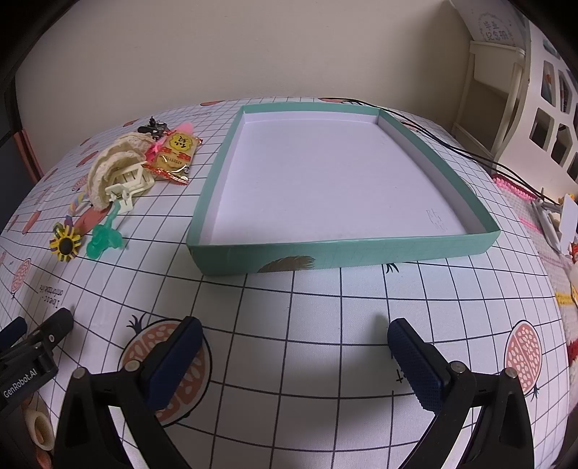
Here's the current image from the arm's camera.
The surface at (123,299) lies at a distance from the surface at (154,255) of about four centimetres.
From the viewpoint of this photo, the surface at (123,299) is twelve centimetres away.
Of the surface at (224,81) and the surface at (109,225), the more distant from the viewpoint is the surface at (224,81).
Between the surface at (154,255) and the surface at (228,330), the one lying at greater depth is the surface at (154,255).
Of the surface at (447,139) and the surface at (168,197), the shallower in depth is the surface at (168,197).
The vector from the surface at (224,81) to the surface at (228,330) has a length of sixty centimetres.
